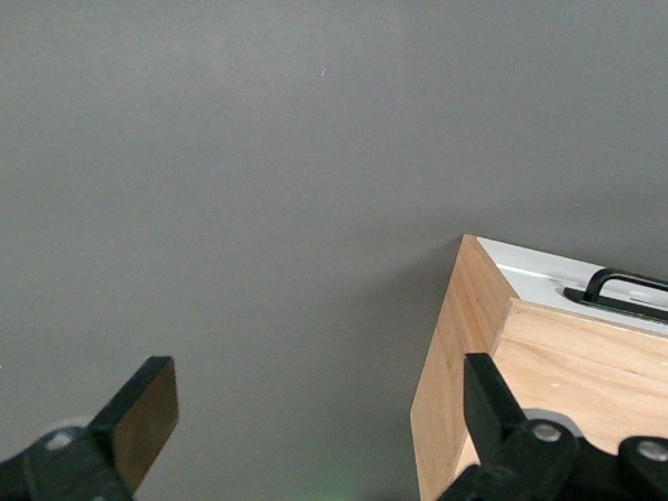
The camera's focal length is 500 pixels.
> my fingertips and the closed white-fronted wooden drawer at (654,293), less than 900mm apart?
Yep.
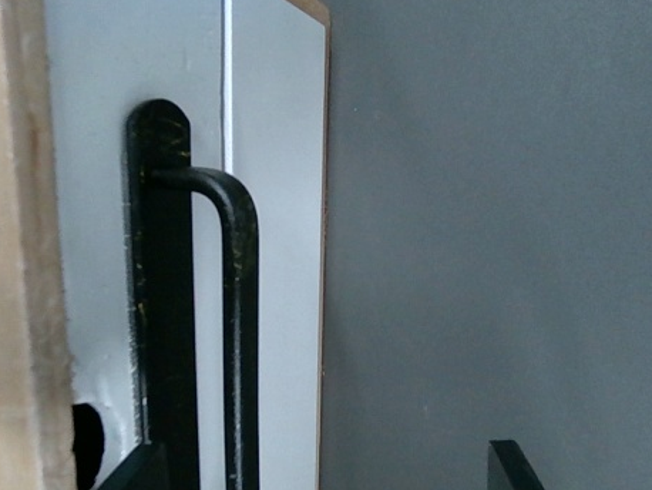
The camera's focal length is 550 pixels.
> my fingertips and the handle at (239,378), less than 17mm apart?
Nope.
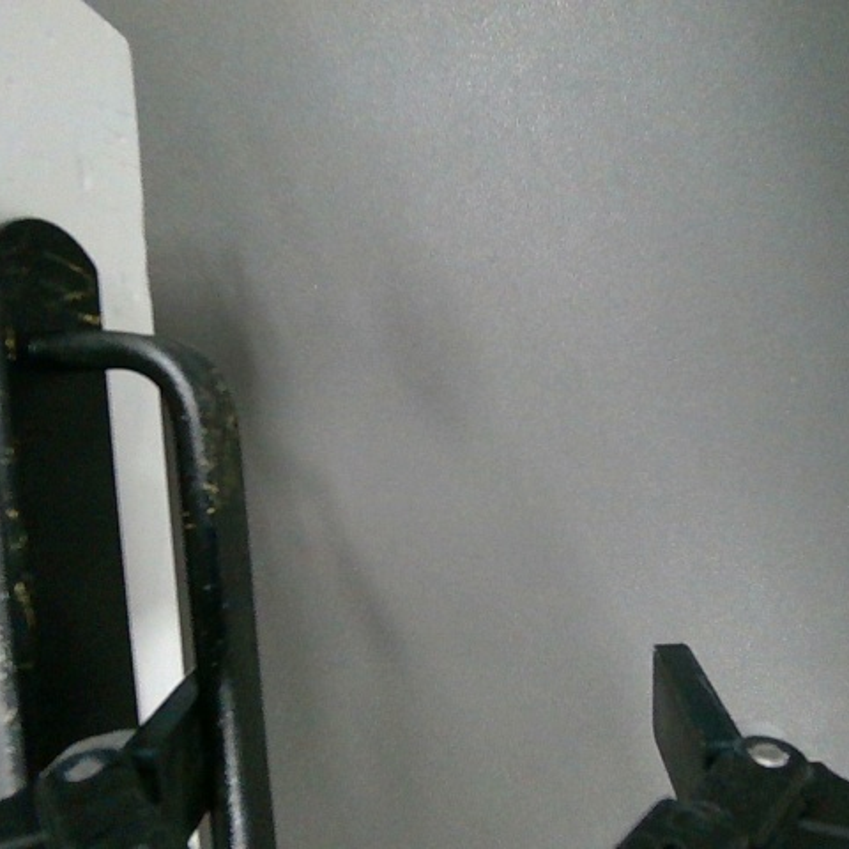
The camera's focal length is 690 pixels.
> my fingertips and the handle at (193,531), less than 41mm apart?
Nope.
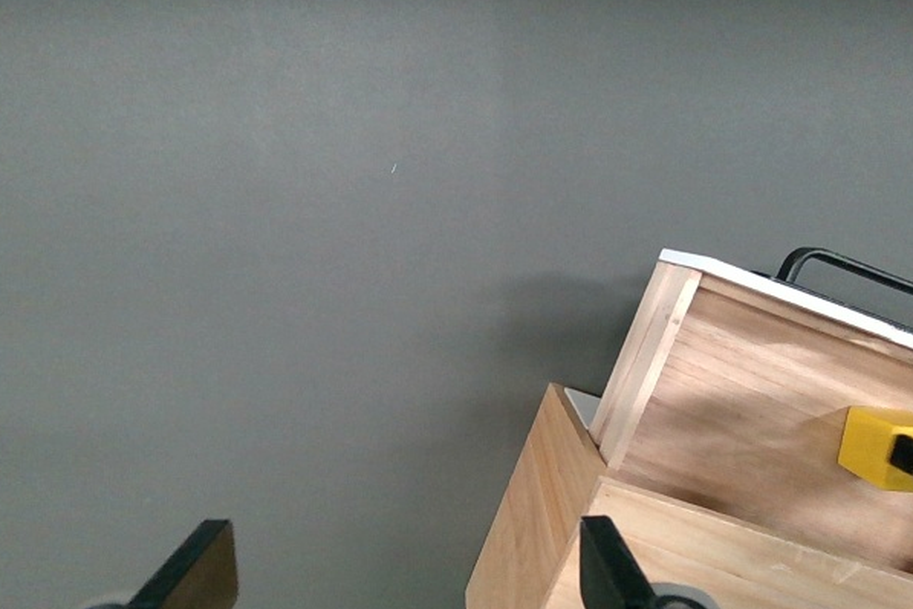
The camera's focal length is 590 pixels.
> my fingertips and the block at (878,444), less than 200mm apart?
Nope.
